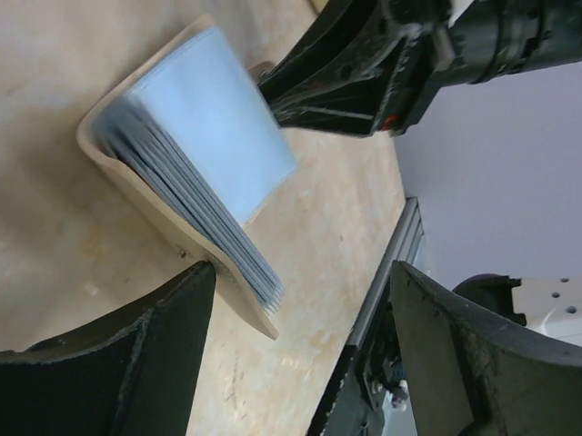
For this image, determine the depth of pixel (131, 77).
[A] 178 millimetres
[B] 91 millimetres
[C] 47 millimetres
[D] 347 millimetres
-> A
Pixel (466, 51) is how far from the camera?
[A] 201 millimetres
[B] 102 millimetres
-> A
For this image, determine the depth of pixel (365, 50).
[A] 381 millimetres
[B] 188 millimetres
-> B
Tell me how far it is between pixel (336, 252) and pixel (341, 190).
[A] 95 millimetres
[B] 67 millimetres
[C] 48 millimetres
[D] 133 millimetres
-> B
